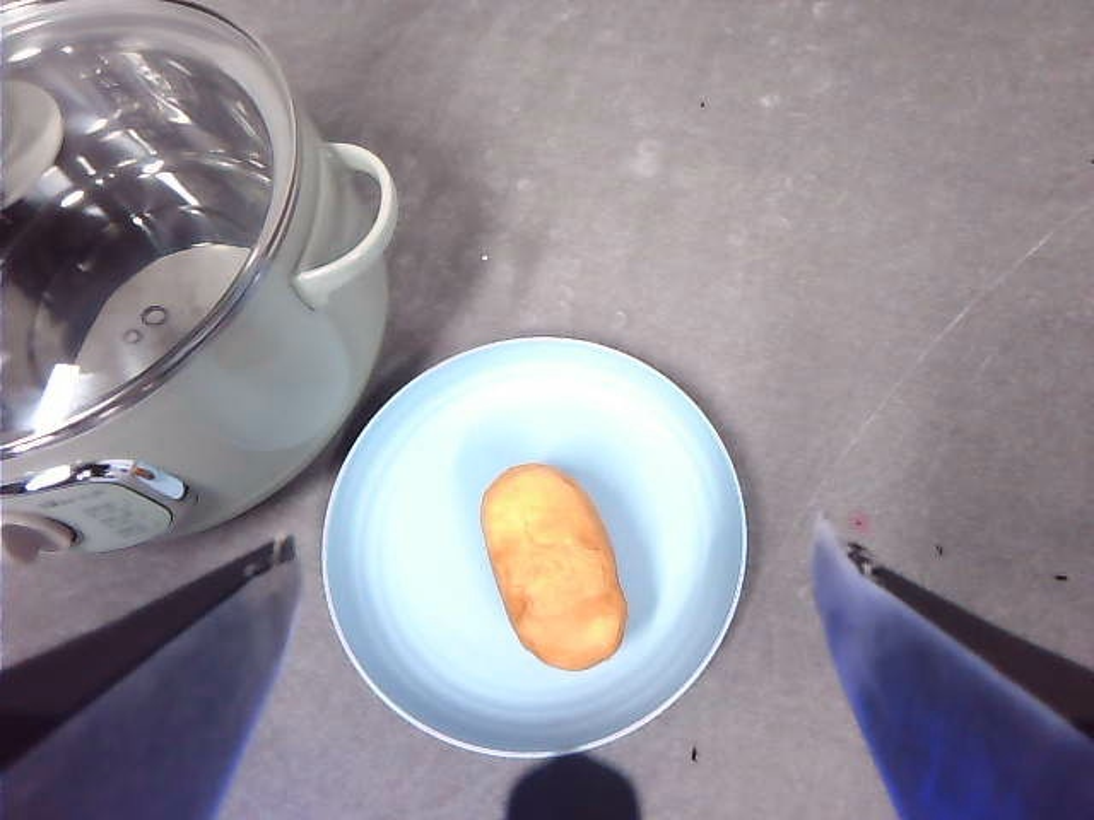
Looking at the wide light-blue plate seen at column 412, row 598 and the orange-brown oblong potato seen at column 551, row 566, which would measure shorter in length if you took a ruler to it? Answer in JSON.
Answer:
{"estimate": "orange-brown oblong potato"}
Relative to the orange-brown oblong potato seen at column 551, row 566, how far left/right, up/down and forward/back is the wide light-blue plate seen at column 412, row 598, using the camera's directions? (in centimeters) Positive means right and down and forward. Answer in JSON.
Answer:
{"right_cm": -6.7, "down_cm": 2.6, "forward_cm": 5.2}
